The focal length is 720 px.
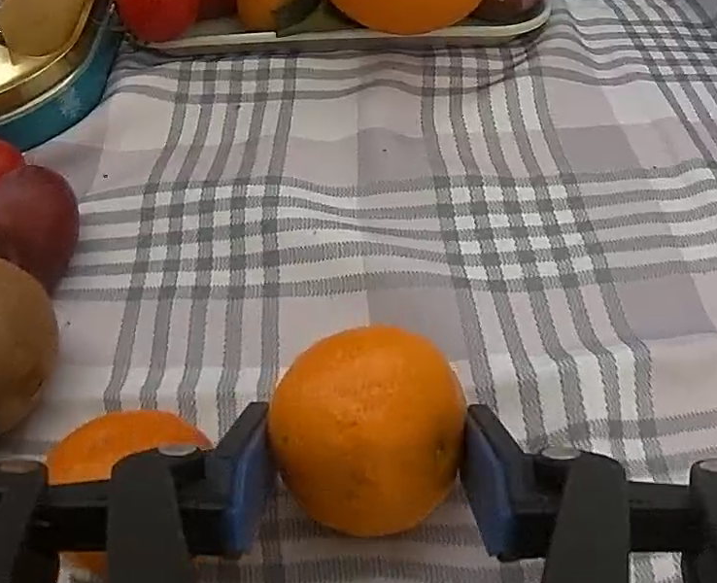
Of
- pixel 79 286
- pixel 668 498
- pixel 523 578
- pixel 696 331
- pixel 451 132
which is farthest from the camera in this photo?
pixel 451 132

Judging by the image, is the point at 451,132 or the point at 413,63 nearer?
the point at 451,132

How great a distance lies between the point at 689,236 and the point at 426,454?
0.455ft

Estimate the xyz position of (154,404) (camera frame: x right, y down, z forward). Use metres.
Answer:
(-0.056, 0.031, 0.193)

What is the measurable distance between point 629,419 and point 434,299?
65 mm

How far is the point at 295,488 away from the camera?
0.433 feet

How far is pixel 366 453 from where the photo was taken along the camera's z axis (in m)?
0.122

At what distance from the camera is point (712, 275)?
206mm

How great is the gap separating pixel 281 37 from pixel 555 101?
0.114 meters

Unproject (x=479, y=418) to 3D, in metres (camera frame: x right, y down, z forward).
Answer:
(0.022, 0.023, 0.128)

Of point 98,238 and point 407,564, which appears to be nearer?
point 407,564

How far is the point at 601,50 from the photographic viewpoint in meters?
0.286

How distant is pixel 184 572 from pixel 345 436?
58mm

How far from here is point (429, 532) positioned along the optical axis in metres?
0.165

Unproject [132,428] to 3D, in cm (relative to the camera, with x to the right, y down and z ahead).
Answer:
(-5.0, 3.1, 15.4)

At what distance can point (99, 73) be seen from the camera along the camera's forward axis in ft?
0.905

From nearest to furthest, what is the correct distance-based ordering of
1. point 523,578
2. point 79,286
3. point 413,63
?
point 523,578 → point 79,286 → point 413,63

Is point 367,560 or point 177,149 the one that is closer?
point 367,560

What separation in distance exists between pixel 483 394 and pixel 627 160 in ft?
0.365

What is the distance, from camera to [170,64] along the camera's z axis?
0.938ft

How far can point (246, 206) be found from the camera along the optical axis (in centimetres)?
23.6

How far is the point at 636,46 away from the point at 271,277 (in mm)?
192

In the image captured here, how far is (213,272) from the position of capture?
22.3cm
